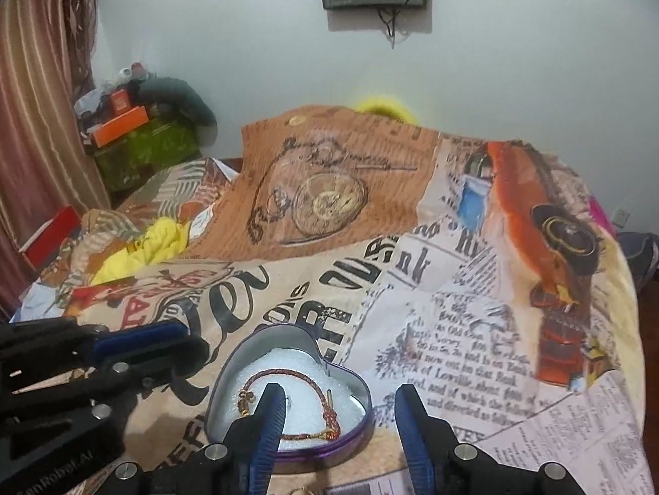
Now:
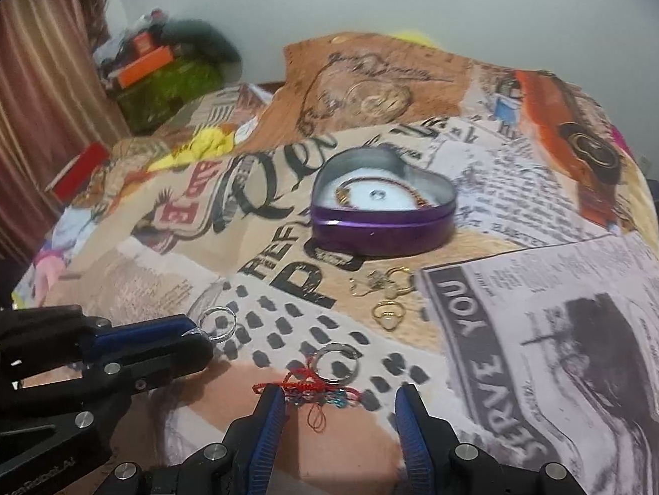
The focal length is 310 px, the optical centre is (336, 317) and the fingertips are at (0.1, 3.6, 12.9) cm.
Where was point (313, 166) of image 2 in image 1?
[240, 316]
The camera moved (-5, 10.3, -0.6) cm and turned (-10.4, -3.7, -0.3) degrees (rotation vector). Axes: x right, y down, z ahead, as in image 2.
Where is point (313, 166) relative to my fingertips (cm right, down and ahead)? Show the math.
In image 1: (240, 316)
Lens distortion: too large to triangulate
Depth ≈ 29.5 cm
Right of the camera ≈ -2.3 cm
Down from the camera ≈ -15.7 cm
Offset = (right, down, depth) − fingertips = (-2.3, -15.7, 29.5) − (0.1, 3.6, 12.9) = (-2.4, -19.3, 16.6) cm
Between the fingers? no
